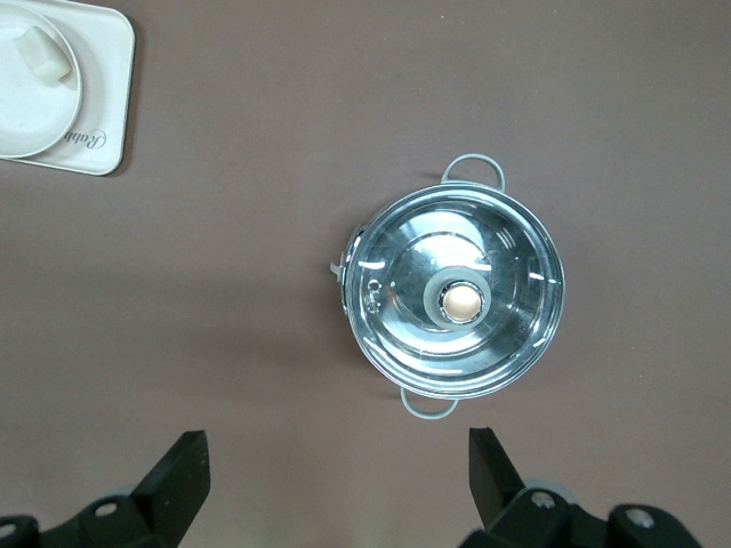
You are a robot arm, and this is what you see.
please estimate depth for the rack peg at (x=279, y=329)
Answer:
not in this picture
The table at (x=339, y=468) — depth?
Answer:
649 mm
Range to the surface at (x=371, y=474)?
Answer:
648 mm
